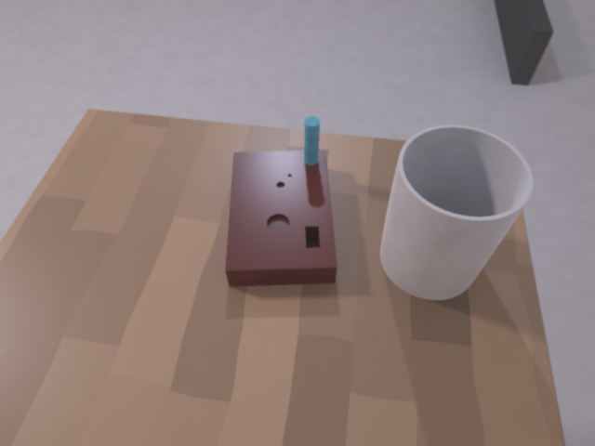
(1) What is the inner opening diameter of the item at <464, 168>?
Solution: about 10.0 cm
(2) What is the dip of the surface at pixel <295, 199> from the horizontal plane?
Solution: about 0°
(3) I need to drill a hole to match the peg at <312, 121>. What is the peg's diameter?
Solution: about 1.6 cm
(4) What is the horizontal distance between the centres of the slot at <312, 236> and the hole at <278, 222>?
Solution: about 3.9 cm
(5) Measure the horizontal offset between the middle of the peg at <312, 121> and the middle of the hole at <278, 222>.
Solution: about 9.6 cm
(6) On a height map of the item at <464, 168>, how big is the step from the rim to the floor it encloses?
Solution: about 12.5 cm
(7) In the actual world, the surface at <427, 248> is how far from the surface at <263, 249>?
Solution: about 15.6 cm
